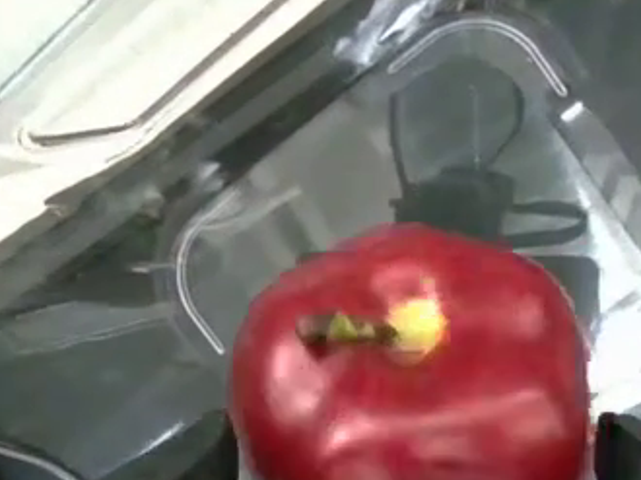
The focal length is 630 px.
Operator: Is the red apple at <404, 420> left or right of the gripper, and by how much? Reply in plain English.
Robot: In the left-right direction, the red apple at <404, 420> is displaced from the claw by 0.4 centimeters left.
